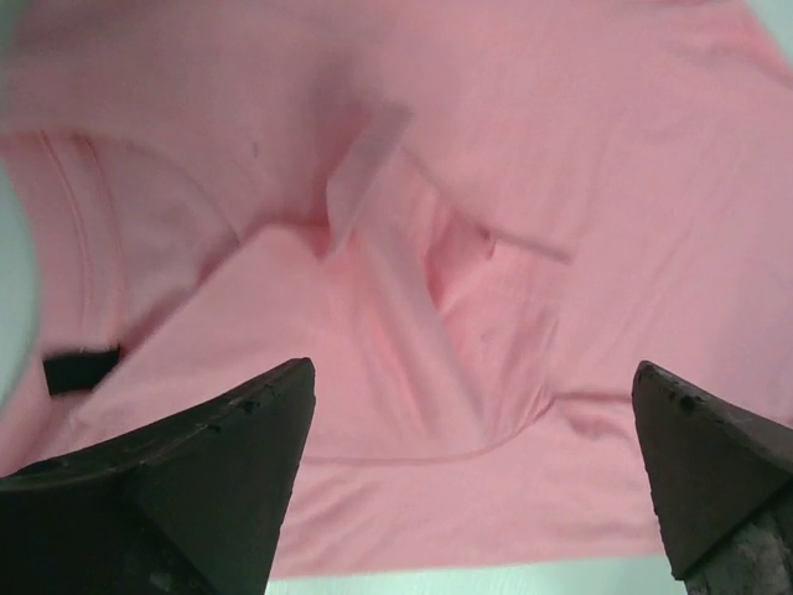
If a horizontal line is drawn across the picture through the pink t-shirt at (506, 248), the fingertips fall below it.
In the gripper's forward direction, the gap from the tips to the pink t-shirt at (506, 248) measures 3.9 inches.
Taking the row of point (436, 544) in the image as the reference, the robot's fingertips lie above it.
